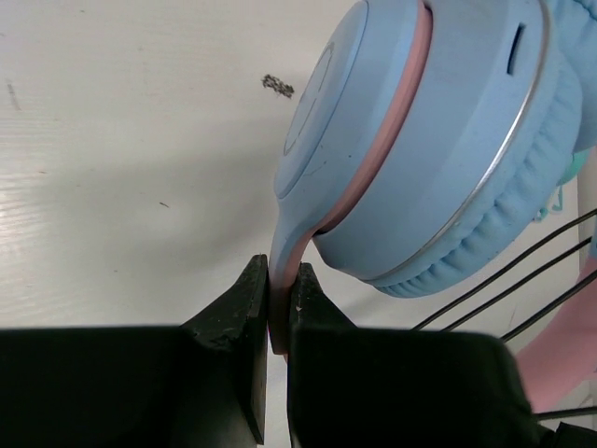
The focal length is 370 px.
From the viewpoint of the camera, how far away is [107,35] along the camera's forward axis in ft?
0.742

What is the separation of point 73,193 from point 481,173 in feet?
0.745

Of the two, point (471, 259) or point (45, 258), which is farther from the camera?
point (45, 258)

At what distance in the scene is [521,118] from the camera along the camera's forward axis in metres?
0.070

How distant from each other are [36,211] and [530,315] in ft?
1.987

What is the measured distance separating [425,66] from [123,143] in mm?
211

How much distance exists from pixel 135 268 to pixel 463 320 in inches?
14.53

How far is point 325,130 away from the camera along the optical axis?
95mm

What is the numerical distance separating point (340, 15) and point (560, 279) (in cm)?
53.5

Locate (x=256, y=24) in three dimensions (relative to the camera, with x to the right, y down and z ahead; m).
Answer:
(-0.032, -0.156, 0.280)

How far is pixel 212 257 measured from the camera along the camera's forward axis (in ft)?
0.884

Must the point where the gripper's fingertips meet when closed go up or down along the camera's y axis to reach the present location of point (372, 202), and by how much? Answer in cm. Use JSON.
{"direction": "up", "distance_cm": 2.3}

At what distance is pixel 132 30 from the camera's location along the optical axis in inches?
9.20

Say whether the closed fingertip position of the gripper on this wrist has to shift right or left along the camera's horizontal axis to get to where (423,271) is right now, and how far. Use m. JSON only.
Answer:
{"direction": "right", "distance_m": 0.038}

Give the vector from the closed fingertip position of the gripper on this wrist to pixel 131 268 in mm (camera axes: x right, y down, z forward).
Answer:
(-104, 10, 90)

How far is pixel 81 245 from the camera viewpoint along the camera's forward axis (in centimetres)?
22.4

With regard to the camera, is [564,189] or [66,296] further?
[564,189]

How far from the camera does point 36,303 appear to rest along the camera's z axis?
213 millimetres

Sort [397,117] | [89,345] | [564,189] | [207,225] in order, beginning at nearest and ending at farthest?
[89,345] < [397,117] < [207,225] < [564,189]

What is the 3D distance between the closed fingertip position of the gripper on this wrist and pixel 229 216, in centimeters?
13.7

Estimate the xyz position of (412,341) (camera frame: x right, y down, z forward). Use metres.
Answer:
(0.011, 0.011, 0.034)

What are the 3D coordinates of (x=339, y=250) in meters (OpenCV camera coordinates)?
(0.011, 0.006, 0.101)

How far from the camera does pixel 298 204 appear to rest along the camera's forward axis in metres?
0.103

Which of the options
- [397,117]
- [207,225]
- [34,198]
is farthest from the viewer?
[207,225]

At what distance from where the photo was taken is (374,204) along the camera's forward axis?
0.086 meters
